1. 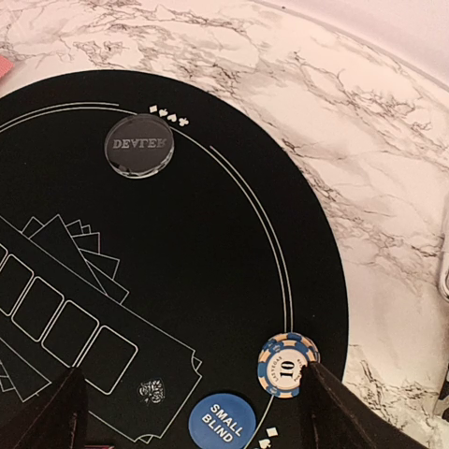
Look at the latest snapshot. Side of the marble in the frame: right.
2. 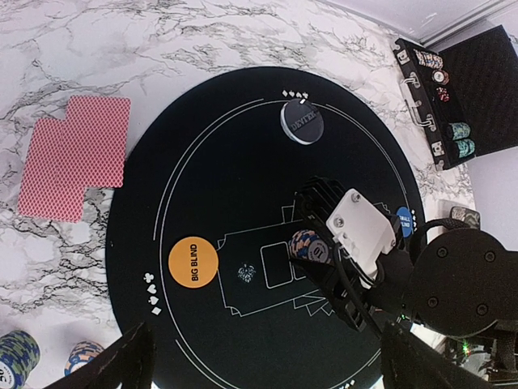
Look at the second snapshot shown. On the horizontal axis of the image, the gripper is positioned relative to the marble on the right.
